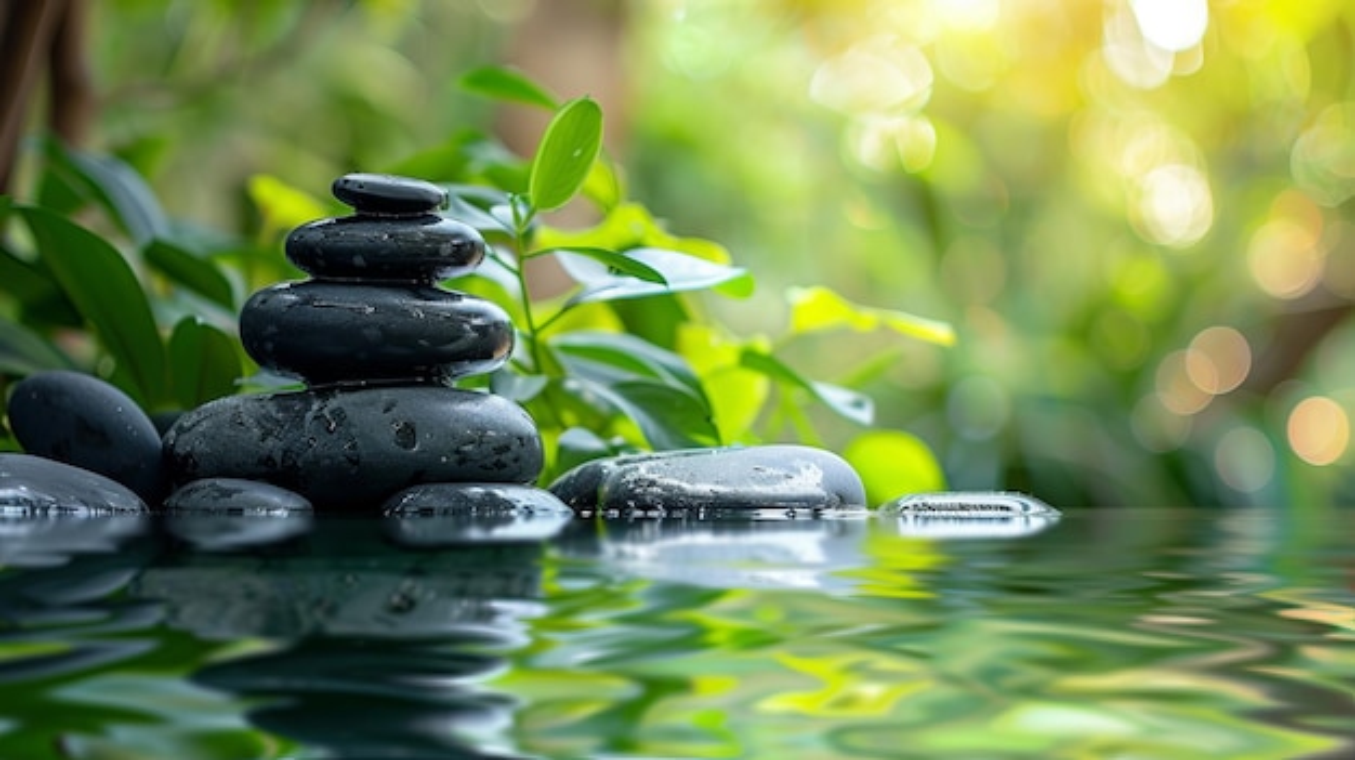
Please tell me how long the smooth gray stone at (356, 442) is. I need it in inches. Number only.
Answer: 4.1
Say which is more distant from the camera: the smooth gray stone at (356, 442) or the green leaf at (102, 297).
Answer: green leaf
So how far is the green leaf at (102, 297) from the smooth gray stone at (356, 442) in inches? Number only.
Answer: 6.5
